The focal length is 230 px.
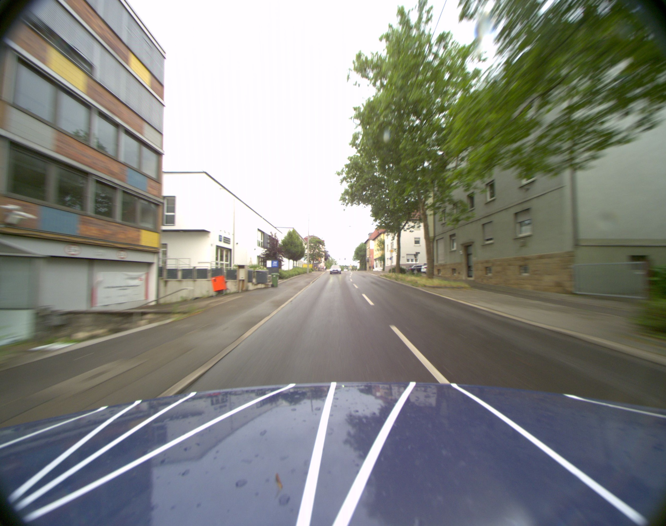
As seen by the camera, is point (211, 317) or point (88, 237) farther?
point (88, 237)

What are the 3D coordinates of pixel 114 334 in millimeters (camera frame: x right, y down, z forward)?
(-7083, 2196, 7522)

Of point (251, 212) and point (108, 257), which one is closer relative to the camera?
point (108, 257)

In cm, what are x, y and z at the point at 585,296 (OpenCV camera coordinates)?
(1167, 141, 1088)

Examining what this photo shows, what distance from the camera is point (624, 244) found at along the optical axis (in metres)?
11.5

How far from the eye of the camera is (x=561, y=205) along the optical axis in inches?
469

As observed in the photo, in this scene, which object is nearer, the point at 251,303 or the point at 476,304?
the point at 476,304

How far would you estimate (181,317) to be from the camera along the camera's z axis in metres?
7.50

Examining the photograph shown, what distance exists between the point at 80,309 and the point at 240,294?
711cm

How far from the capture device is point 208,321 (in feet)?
22.5

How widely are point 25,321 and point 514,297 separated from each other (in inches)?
742

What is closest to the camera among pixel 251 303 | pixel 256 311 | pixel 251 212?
pixel 256 311

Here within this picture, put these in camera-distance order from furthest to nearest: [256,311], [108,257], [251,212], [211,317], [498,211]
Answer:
1. [251,212]
2. [498,211]
3. [108,257]
4. [256,311]
5. [211,317]

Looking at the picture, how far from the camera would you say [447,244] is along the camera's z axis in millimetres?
24206

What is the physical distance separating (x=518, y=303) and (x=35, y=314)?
1738cm

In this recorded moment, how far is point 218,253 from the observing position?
23.7 meters

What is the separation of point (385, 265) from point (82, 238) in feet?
165

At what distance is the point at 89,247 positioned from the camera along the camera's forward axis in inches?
441

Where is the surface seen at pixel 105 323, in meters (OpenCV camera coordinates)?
(-7.38, 1.88, 7.55)

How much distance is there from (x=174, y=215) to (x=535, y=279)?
27410 millimetres

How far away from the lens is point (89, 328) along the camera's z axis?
24.7ft

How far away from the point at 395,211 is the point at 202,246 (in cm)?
1840

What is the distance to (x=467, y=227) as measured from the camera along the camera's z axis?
67.1 ft
